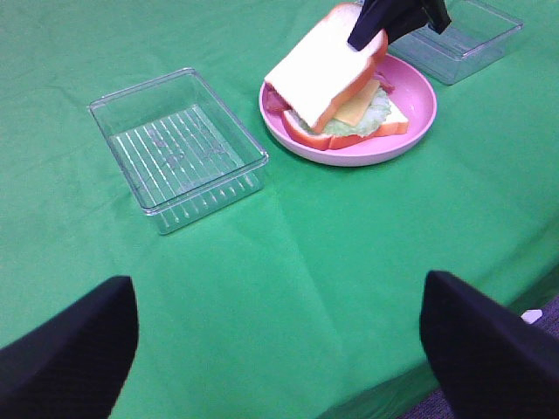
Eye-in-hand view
Would pixel [534, 261] be more than 90 cm from the camera in this shot?
a: Yes
b: No
b
Pixel [269, 269] or pixel [429, 355]: which one is nearer the camera?
a: pixel [269, 269]
b: pixel [429, 355]
b
Is pixel [514, 104] in front of pixel [180, 219], as seen from the camera?
a: Yes
b: No
b
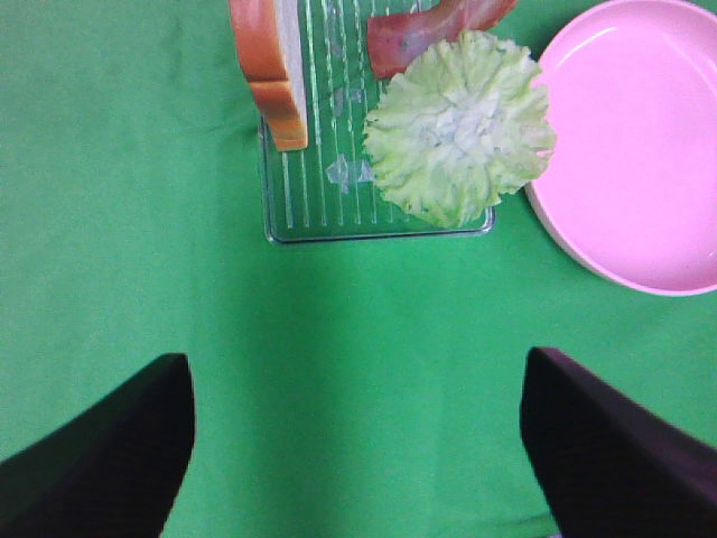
Would pixel [672, 520] be more than 5 cm from the camera in this shot?
a: No
b: Yes
b
Is pixel [524, 204] in front of pixel [70, 99], as seen from the camera?
a: Yes
b: No
b
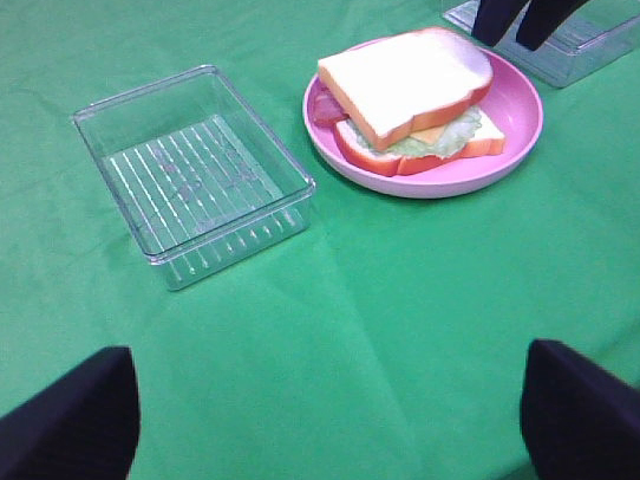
Would pixel [175, 31] be more than 100 cm from the camera in this shot?
a: No
b: Yes
a
Is pixel [639, 315] in front of pixel [84, 86], as seen from the camera?
a: Yes
b: No
a
